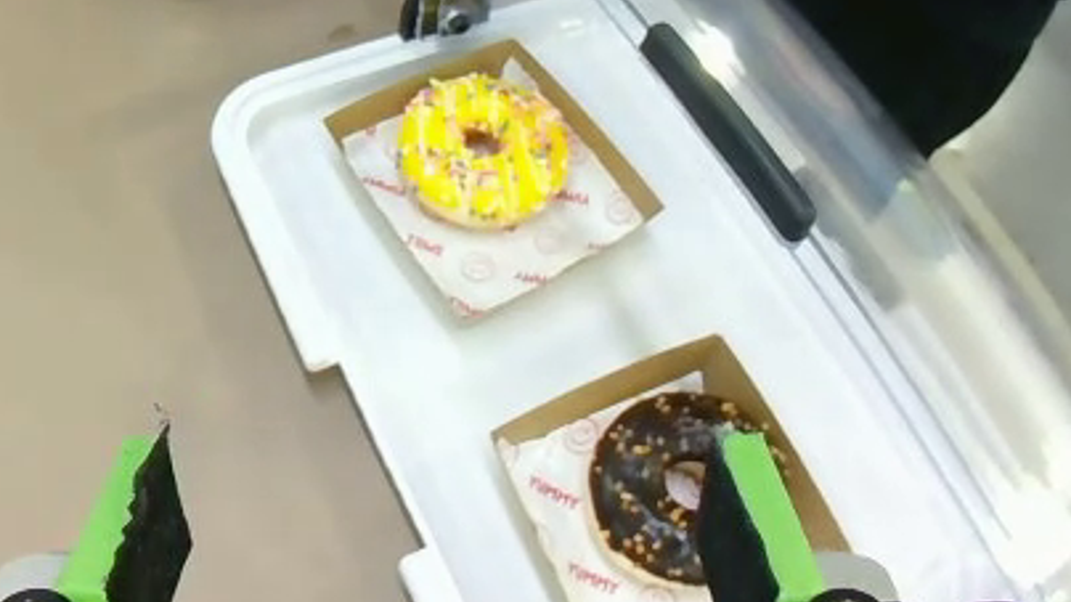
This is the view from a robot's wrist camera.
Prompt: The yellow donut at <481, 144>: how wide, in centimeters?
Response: It's about 9.0 cm across.

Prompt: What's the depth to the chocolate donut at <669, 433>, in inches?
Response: 16.6 in.

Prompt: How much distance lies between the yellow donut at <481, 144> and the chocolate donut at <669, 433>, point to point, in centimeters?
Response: Straight line: 18.3 cm.

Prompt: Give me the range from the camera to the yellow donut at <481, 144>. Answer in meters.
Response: It's 0.513 m away.

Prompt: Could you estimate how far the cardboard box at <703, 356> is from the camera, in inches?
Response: 17.5 in or so.

